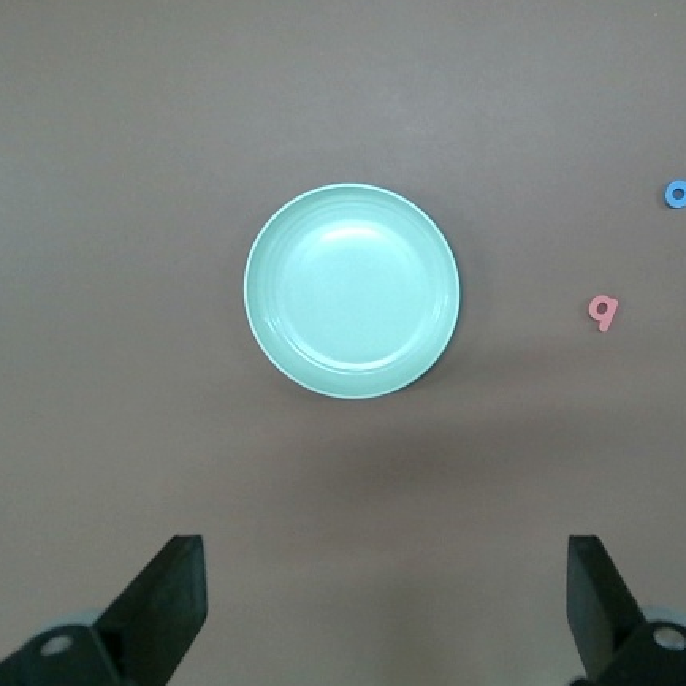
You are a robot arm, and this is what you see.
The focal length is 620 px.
What is the full left/right, up/down, forward/back move of the jaws toward the green plate at [352, 290] in cm? Roughly is fine. Leave out the unit. Use signs: + is right and down and forward. -6, -5, 42
